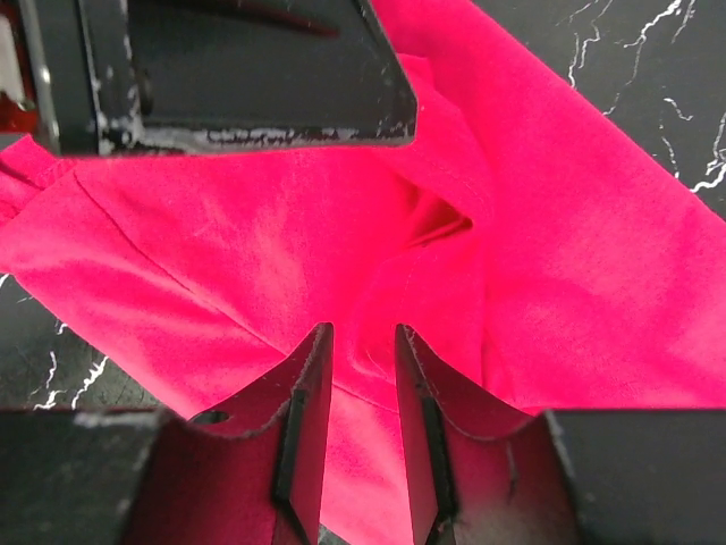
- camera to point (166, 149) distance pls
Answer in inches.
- 2.5 inches
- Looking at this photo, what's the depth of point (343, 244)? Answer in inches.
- 7.4 inches
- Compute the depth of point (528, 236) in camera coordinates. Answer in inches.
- 7.2 inches
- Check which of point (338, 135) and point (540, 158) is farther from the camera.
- point (540, 158)
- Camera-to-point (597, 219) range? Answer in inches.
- 7.1 inches
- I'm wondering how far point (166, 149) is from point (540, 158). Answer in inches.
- 6.0 inches
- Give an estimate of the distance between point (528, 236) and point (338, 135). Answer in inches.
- 4.5 inches
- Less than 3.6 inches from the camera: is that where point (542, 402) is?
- no
